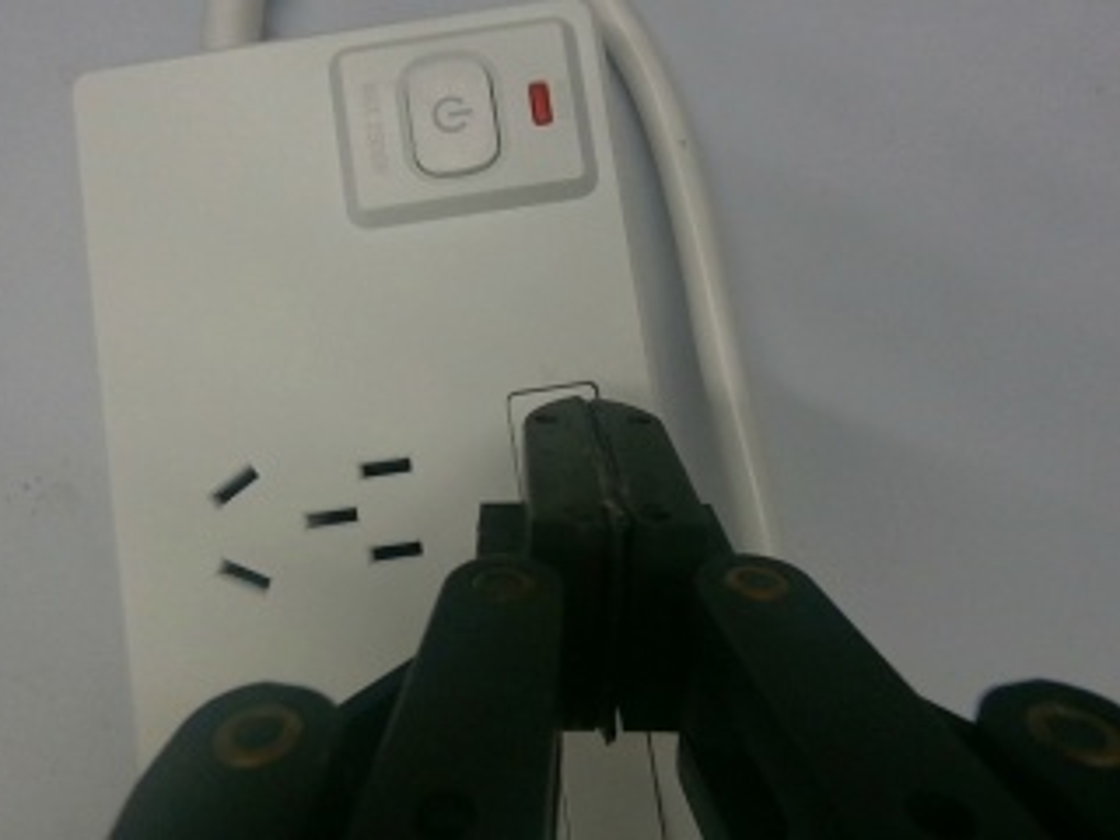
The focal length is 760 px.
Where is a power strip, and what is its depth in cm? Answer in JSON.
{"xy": [365, 278], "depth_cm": 11.5}
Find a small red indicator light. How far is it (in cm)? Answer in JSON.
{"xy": [540, 96], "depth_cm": 11.5}
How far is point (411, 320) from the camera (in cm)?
11.5
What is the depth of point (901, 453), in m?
0.134
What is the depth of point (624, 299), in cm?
11.3
